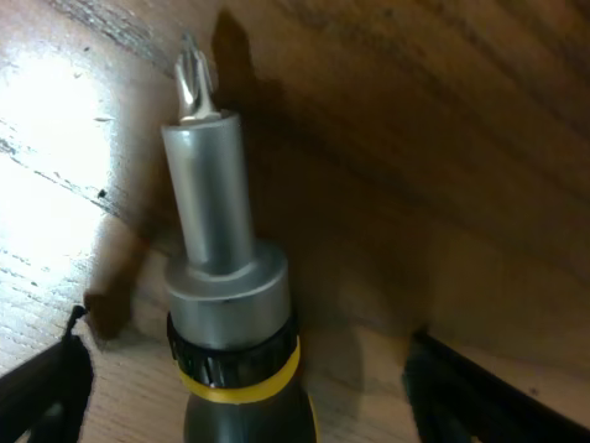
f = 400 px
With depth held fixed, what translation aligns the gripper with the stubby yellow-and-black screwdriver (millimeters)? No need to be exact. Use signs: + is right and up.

-2, +28

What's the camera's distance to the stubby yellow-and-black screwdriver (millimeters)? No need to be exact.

66

